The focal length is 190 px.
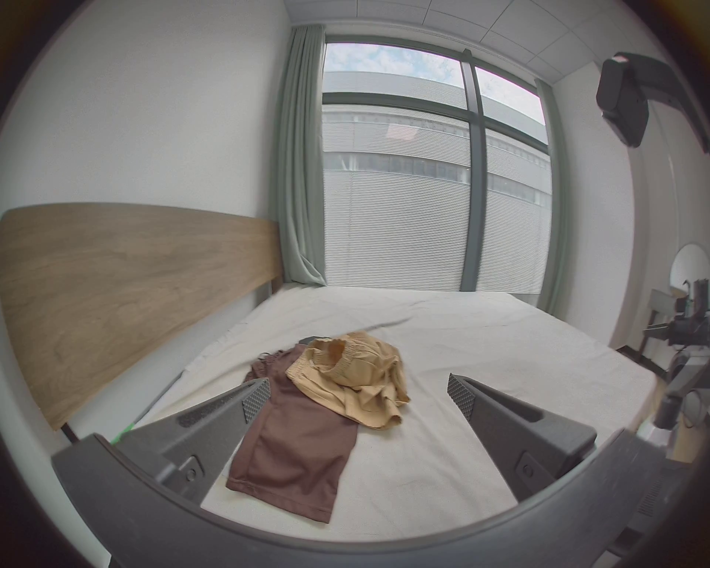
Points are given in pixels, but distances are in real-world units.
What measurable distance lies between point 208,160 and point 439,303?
1.457m

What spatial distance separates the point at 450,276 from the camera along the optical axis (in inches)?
64.26

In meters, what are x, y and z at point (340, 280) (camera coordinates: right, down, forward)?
(-0.111, -0.037, 1.566)

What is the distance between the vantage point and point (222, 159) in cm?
68.7

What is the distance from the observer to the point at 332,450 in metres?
0.277

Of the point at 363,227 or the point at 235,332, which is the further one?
the point at 363,227

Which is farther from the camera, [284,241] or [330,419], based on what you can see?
[284,241]

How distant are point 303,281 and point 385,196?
3.078 ft

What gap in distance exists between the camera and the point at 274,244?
1.273 metres

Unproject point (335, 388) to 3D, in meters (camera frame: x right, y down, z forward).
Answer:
(-0.043, 0.242, 0.413)

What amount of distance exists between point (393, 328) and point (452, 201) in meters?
1.334

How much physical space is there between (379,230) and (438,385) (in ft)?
4.110

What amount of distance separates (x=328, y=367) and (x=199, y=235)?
2.095ft

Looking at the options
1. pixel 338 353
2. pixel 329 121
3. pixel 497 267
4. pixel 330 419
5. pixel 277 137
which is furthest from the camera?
pixel 497 267

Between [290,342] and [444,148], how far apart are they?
1.901 meters

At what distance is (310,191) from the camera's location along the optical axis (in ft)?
4.147

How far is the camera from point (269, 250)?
119.1cm

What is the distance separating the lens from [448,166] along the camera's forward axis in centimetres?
141.8

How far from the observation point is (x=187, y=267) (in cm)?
51.4

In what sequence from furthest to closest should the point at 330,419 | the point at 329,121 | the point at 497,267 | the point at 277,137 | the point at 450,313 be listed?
1. the point at 497,267
2. the point at 329,121
3. the point at 277,137
4. the point at 450,313
5. the point at 330,419

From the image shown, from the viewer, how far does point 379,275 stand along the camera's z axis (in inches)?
62.26

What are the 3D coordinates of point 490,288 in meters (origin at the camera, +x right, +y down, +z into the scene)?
(1.286, 0.035, 1.567)

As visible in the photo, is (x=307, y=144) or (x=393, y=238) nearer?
(x=307, y=144)
